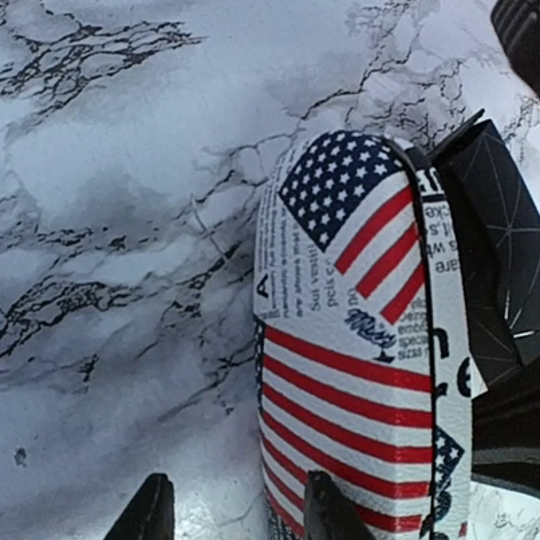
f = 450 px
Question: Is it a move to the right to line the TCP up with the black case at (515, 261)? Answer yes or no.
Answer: Yes

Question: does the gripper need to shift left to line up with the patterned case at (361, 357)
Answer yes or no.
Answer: No

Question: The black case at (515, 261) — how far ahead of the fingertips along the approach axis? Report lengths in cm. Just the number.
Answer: 7

